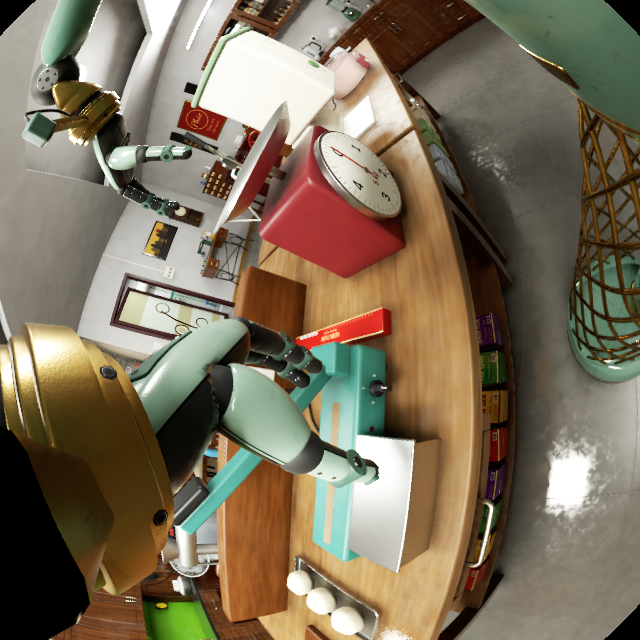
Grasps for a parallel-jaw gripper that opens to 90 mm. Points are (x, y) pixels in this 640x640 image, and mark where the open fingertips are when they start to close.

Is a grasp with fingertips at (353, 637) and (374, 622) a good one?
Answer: No

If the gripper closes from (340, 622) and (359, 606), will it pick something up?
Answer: Yes

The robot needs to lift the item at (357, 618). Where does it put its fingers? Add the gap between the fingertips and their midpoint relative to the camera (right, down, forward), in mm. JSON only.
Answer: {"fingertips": [[342, 603], [362, 634]], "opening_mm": 75, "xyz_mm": [53, 498, 215]}

